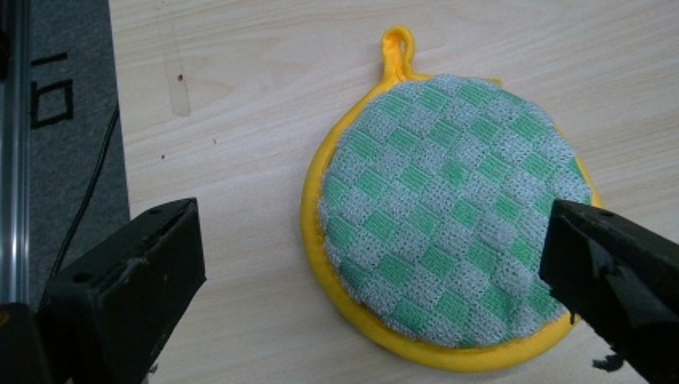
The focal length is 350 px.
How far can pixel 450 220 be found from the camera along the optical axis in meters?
0.129

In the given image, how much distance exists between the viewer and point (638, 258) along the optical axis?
0.209 feet

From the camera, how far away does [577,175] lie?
128 mm

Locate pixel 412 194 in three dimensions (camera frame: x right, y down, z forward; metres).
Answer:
(0.028, 0.001, 0.132)

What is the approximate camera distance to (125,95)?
0.589 feet

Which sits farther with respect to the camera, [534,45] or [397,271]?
[534,45]

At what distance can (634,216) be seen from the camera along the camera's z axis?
0.153 metres

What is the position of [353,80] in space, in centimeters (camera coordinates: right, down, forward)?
(0.8, -5.6, 17.6)

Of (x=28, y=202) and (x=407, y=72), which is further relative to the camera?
(x=28, y=202)

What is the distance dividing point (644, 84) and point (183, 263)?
0.718 ft

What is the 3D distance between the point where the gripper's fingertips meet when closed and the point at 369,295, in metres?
0.035

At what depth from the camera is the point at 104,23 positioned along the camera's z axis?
95.9cm

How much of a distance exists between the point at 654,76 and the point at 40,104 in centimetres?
120.8

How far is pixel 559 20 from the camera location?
181 mm

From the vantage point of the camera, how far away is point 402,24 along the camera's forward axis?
0.184 metres

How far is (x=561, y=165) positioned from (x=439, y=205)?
4.8cm

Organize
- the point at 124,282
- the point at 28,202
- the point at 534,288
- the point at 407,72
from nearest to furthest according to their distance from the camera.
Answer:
1. the point at 124,282
2. the point at 534,288
3. the point at 407,72
4. the point at 28,202

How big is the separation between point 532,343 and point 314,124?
0.131 m

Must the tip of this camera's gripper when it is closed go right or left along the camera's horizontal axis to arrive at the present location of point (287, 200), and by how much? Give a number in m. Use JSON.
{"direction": "left", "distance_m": 0.034}

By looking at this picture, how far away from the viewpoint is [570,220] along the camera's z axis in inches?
3.10

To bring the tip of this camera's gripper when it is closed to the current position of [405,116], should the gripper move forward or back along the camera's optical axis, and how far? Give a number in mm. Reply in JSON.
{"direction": "forward", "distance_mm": 31}

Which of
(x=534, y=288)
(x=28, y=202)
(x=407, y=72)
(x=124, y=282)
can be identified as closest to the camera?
(x=124, y=282)

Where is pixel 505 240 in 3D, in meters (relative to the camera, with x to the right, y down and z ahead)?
(0.061, 0.018, 0.125)

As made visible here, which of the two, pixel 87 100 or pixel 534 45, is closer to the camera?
pixel 534 45

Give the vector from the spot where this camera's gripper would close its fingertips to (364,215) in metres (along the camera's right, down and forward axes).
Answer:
(-0.001, 0.002, 0.019)

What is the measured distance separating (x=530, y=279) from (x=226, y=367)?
12.4 cm

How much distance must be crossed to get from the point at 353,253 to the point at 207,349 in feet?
0.251
